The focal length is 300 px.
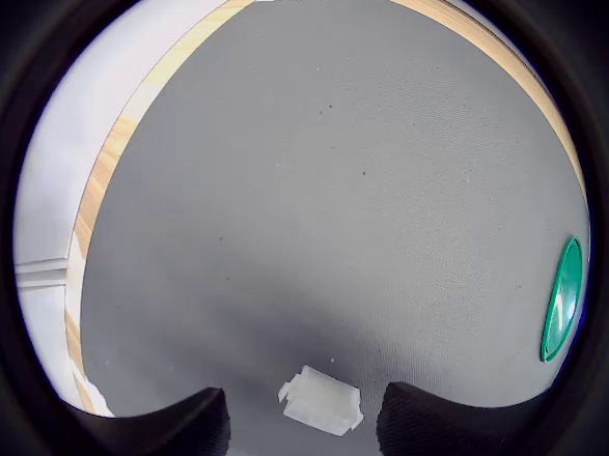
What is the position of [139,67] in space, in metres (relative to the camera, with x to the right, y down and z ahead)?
(-0.109, -0.109, 0.121)

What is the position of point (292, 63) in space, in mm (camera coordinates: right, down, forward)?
(-5, -73, 108)

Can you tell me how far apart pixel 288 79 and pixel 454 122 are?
7.3 centimetres

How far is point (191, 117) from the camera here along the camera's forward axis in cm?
11.2

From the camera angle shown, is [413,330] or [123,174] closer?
[413,330]

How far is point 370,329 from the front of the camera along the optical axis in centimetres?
9.7

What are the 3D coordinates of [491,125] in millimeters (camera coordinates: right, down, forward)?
(88, -50, 95)

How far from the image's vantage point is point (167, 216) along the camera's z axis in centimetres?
10.9

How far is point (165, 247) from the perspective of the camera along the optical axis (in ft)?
0.356

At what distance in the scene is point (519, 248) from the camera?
9.0 cm

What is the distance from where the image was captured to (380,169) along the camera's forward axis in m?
0.100

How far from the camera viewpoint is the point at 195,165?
109 millimetres

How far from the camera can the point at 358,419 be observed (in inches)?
3.01

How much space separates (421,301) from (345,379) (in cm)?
4.1

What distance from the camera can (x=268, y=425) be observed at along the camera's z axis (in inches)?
3.86

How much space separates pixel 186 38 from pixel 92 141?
89mm

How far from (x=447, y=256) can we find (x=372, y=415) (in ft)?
0.235

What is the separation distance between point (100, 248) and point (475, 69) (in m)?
0.227

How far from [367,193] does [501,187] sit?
64 millimetres
